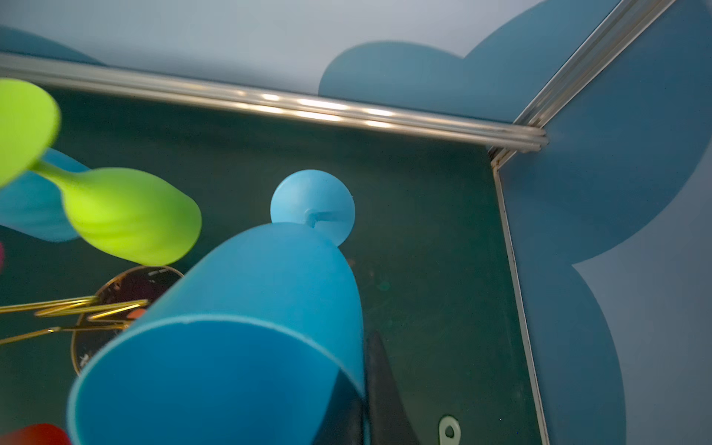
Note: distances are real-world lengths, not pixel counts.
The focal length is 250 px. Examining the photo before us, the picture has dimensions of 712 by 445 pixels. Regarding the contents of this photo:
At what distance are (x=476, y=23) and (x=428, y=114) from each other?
0.151 meters

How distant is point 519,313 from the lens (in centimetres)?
42.9

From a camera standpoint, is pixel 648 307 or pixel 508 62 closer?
pixel 648 307

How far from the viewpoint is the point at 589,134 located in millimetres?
387

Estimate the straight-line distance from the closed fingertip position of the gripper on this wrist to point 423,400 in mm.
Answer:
362

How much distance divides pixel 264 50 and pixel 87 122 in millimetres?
402

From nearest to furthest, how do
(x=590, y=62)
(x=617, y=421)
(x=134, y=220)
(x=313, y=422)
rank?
(x=313, y=422)
(x=134, y=220)
(x=617, y=421)
(x=590, y=62)

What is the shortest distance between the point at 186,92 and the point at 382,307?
19.99 inches

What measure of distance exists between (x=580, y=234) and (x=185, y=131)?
0.734 metres

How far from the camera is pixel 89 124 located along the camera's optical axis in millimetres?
499

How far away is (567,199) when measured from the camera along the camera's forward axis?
418 millimetres

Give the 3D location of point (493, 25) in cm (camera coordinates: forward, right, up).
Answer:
(36.9, 19.9, 24.7)

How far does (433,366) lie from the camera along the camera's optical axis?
384mm

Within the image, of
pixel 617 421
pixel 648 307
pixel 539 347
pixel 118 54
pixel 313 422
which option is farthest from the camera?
pixel 118 54

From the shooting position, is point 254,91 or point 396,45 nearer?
point 396,45

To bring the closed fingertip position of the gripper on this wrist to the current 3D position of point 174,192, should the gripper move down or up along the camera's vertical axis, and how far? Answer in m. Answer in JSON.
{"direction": "up", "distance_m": 0.062}

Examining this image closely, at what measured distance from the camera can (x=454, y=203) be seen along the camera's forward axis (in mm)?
501

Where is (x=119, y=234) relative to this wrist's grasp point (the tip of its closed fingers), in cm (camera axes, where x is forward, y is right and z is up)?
(11.8, -20.2, 2.6)

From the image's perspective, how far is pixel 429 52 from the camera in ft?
1.352

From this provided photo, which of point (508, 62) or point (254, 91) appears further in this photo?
point (254, 91)

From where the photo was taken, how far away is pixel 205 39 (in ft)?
1.367

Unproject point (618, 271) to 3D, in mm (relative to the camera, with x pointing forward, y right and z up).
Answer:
(333, 347, -85)

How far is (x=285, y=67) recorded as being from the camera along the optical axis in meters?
0.452

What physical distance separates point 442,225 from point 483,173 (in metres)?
0.154

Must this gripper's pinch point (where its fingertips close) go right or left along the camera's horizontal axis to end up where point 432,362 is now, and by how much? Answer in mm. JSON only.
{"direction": "right", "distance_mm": 116}

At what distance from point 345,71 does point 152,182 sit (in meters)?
0.341

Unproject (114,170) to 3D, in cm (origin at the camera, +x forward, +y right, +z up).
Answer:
(21.9, -21.4, 2.7)
